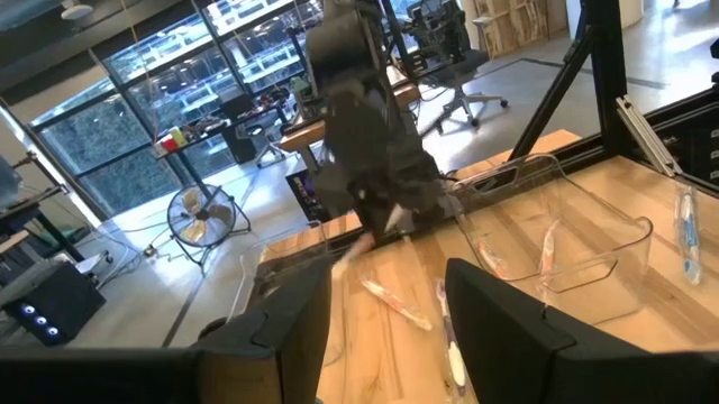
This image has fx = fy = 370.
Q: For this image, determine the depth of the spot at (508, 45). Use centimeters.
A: 429
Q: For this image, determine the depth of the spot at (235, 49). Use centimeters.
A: 383
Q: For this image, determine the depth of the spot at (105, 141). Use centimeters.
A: 412
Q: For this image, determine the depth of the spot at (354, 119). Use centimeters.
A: 34
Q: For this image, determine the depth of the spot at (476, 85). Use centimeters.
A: 411
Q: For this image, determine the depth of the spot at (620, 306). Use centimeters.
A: 41
